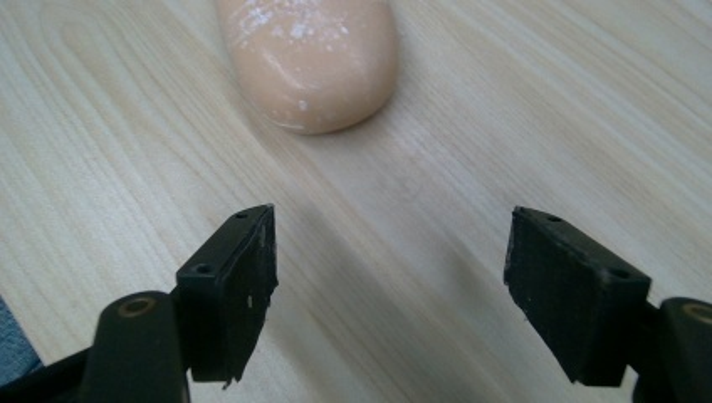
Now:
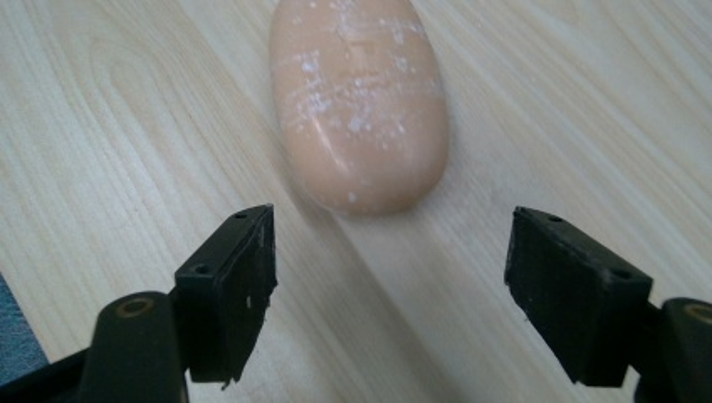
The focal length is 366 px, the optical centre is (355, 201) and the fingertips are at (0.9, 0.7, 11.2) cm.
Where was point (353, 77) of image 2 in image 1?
out of view
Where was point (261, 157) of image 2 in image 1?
[216, 94]
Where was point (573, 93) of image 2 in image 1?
out of view
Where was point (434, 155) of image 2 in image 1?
[381, 54]
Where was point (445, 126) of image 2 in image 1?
[392, 30]
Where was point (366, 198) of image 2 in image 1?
[318, 105]
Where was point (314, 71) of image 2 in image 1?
out of view
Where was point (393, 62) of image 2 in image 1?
out of view
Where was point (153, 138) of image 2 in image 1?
[109, 91]
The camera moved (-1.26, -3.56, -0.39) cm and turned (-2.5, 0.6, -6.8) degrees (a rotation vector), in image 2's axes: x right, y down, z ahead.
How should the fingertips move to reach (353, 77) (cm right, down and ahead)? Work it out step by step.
In image 1: out of view, so can't triangulate
Depth by eye ≈ 11.7 cm
Right of the camera = (x - centre x) · depth / focal length = (353 - 355) · 11.7 / 366 = -0.1 cm
Down from the camera = (y - centre y) · depth / focal length = (77 - 201) · 11.7 / 366 = -4.0 cm
From the fingertips = (right, down, depth) - fingertips = (-0.1, -4.0, 11.7) - (0.9, 0.7, 11.2) = (-1.0, -4.7, 0.5) cm
Between the fingers? no
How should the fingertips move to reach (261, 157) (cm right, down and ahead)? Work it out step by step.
In image 1: (216, 94)
Lens distortion: small
Without the rotation = (216, 94) rotated by (2.5, -0.6, 6.8) degrees = (224, 60)
Parallax in y = 60 - 157 = -97 px
Pixels from centre = 60 - 201 = -141 px
Depth = (focal length · move down - pixels from centre · move ahead) / parallax = (366 · (-3.56) - (-141) · (-0.39)) / (-97) = (-1302.96 - 54.99) / (-97) = -1357.95 / (-97) = 14.0 cm
Right of the camera = (x - centre x) · depth / focal length = (261 - 355) · 14.0 / 366 = -3.6 cm
Down from the camera = (y - centre y) · depth / focal length = (157 - 201) · 14.0 / 366 = -1.7 cm
From the fingertips = (right, down, depth) - fingertips = (-3.6, -1.7, 14.0) - (0.9, 0.7, 11.2) = (-4.5, -2.4, 2.8) cm
Between the fingers? no
